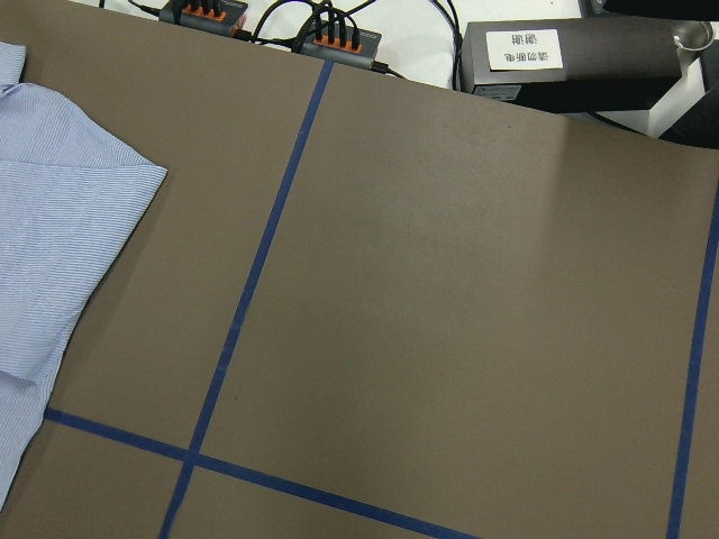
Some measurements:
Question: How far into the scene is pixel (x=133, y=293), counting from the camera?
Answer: Pixel (x=133, y=293) sits about 47.7 cm away.

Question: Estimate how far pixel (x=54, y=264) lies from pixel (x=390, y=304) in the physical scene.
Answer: Roughly 31.1 cm in a straight line.

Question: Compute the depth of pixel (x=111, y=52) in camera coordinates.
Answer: It's 53.7 cm away.

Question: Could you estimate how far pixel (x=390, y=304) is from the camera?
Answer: The camera is 47.0 cm from pixel (x=390, y=304).

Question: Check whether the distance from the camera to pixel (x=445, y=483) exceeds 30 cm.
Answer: Yes.

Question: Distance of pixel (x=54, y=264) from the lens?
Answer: Estimated at 47.8 cm.

